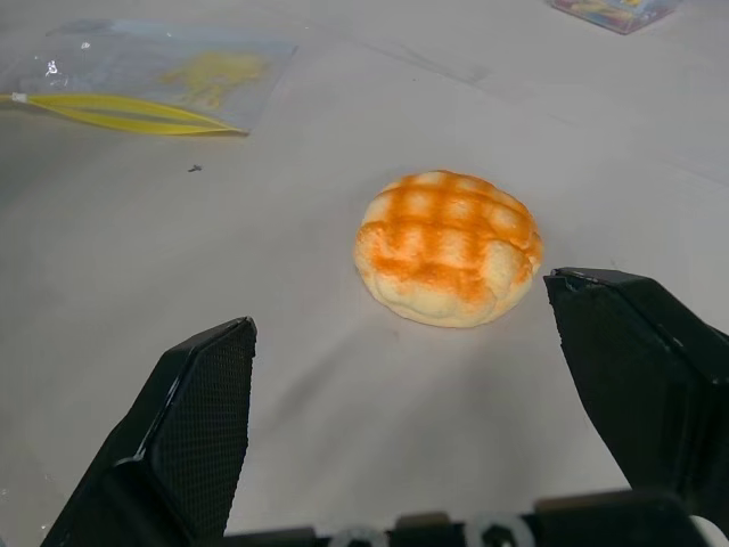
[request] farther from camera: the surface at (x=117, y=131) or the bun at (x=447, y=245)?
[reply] The surface at (x=117, y=131)
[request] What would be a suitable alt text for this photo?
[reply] A bun-like item with an orange grid pattern sits on a pale surface between two black gripper jaws.
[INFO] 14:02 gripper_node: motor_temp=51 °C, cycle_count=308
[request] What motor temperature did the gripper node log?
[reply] 51 °C
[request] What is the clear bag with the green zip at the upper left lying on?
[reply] The zip is yellow; it's on a pale surface
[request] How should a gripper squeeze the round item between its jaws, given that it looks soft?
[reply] Gently, with light pressure
